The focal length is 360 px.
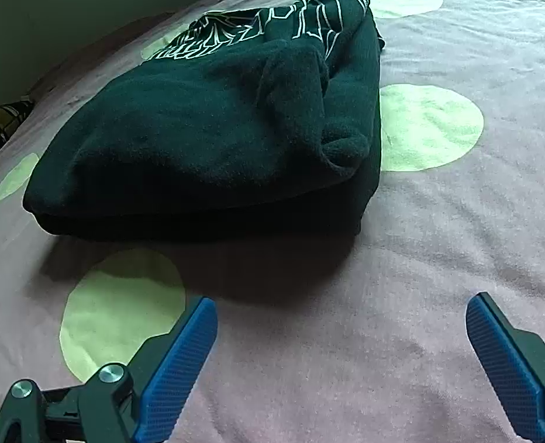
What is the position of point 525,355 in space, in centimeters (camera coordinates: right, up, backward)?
(6.2, -3.6, -6.9)

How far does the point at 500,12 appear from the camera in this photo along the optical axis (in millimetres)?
280

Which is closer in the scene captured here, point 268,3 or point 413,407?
point 413,407

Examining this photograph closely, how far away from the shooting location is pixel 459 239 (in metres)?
0.15

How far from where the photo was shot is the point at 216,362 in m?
0.17

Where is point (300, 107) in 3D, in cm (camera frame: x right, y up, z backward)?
(1.1, 5.1, -15.3)

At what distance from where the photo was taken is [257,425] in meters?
0.14

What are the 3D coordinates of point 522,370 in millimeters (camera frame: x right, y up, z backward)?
(58, -38, -66)

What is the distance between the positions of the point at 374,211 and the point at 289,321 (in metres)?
0.07

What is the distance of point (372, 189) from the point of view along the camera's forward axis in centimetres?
17.0

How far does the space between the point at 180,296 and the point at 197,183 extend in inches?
2.78

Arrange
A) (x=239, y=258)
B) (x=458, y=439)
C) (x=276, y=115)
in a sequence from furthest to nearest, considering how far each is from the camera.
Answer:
(x=239, y=258) > (x=276, y=115) > (x=458, y=439)

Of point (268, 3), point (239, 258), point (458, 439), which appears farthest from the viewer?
point (268, 3)

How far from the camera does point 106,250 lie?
247 millimetres

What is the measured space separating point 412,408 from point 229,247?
0.428ft

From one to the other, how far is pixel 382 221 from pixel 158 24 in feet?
2.38

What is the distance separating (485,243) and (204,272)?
0.15m

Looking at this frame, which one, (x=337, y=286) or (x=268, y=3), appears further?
(x=268, y=3)

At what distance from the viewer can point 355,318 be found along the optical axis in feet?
0.50

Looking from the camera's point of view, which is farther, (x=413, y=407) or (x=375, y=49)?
(x=375, y=49)

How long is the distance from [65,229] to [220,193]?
174mm

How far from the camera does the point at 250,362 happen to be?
0.520 ft

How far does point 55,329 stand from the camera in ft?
0.72
